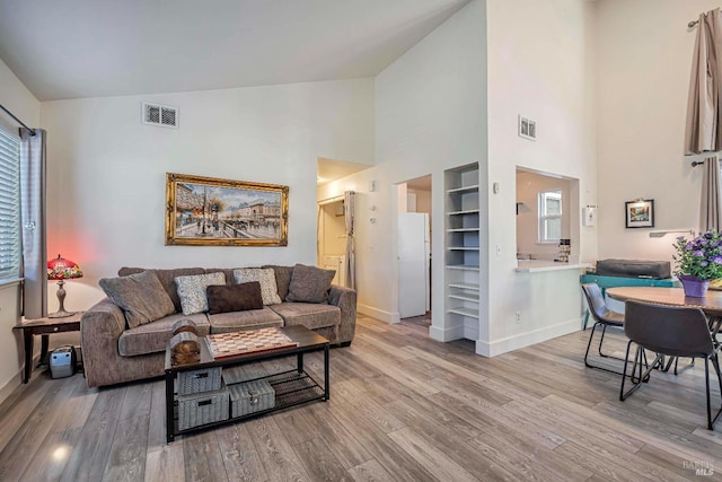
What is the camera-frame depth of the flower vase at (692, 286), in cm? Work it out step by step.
Edges: (679, 281), (709, 281)
Real size across the view ≈ 25.0 cm
Apparent size = 709 - 679 = 30 px
Focal length ≈ 330 px
Depth = focal length × real size / apparent size = 330 × 25.0 / 30 = 275.0 cm
